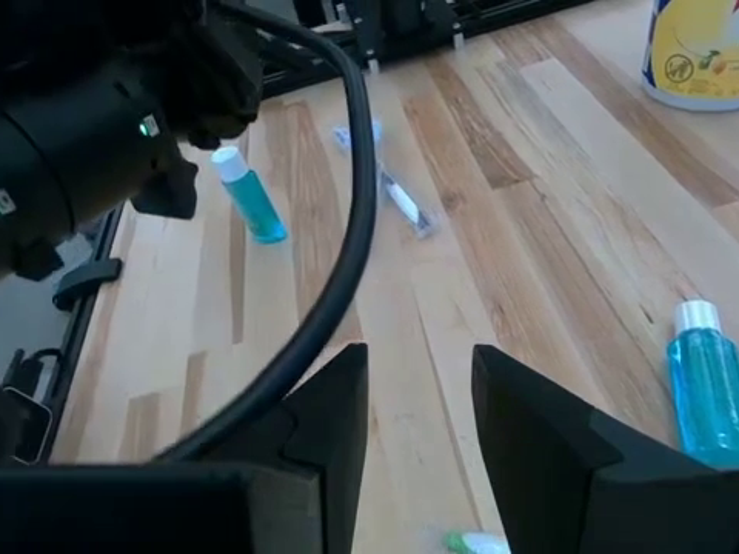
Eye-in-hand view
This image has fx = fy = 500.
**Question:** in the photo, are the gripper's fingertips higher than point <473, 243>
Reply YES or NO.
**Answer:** NO

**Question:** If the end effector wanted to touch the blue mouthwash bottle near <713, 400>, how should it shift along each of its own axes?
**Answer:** right: 0.162 m / down: 0.090 m / forward: 0.119 m

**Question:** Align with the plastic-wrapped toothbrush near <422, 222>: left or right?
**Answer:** right

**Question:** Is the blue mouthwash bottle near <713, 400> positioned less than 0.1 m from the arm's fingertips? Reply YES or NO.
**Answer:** NO

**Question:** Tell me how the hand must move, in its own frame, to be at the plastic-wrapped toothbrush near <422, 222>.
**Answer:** right: 0.030 m / down: 0.045 m / forward: 0.310 m

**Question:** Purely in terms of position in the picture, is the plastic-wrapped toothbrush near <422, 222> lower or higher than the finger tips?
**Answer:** higher

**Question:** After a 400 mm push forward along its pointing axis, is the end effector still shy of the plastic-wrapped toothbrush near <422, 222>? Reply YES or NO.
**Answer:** NO

